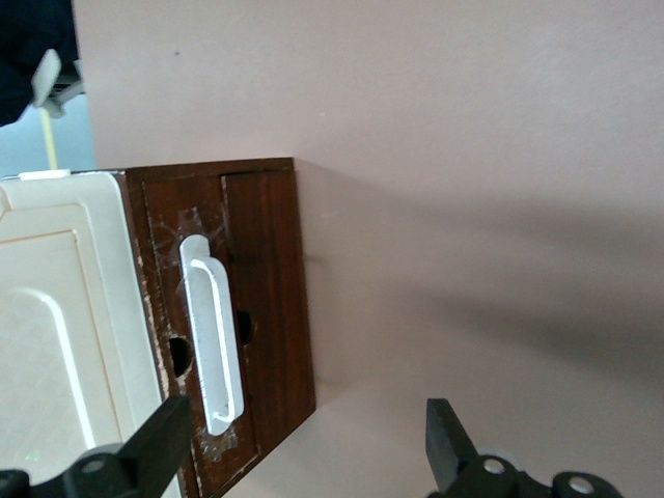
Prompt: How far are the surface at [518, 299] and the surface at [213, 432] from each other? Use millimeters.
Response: ~329 mm

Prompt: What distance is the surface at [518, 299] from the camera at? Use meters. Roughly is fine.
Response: ~0.37 m

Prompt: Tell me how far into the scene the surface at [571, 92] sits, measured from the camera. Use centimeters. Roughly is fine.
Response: ~31 cm

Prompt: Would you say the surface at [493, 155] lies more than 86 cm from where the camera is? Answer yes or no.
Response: no

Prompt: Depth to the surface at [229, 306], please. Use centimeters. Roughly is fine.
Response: ~37 cm

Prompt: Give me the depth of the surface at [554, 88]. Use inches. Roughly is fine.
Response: ~12 in

